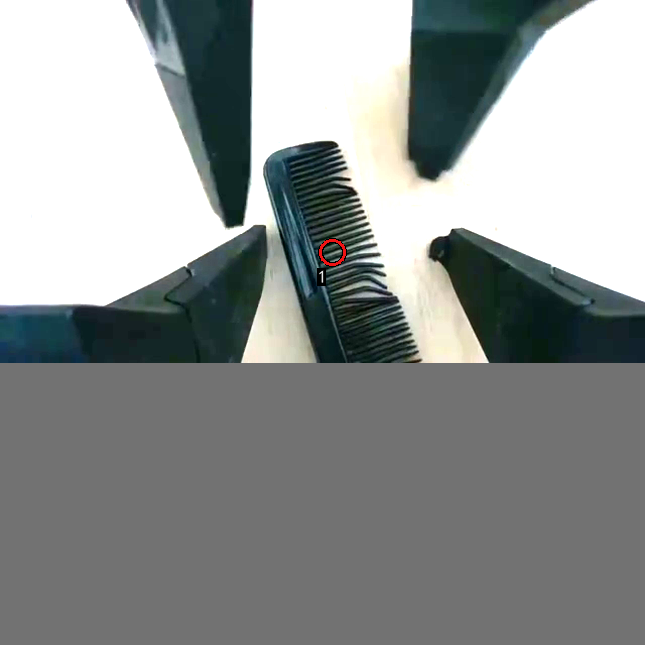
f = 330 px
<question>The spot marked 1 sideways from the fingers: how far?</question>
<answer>0.008 m left</answer>
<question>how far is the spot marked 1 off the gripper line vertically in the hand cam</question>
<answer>0.004 m down</answer>
